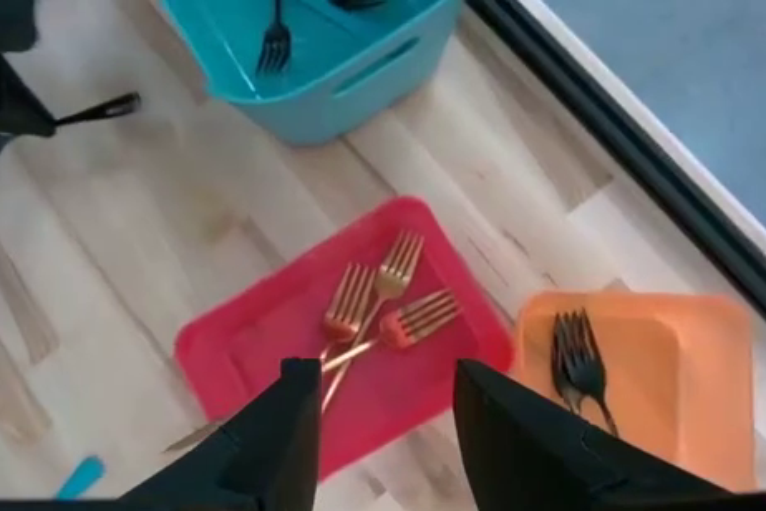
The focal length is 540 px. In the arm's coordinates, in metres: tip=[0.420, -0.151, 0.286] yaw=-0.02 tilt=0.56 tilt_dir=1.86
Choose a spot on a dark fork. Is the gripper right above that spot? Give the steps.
Dark fork: at (576, 359)
Where the gripper would land: (437, 386)
Offset right in the picture ≈ 0.093 m
Offset up in the picture ≈ 0.018 m
Picture right, in the arm's axes = (cos(yaw), sin(yaw)) = (cos(-0.02), sin(-0.02)) = (1.000, -0.020)
Picture up, in the arm's axes = (-sin(yaw), cos(yaw)) = (0.020, 1.000)
Move = offset right × picture right + offset up × picture up = 0.093 × (1.000, -0.020) + 0.018 × (0.020, 1.000) = (0.093, 0.016) m
Target = tip + move = (0.420, -0.151) + (0.093, 0.016) = (0.513, -0.135) m
Length of the move = √(0.093² + 0.016²) = 0.094 m
Lined up (within 0.02 m)? 0.094 ≥ 0.02, so no
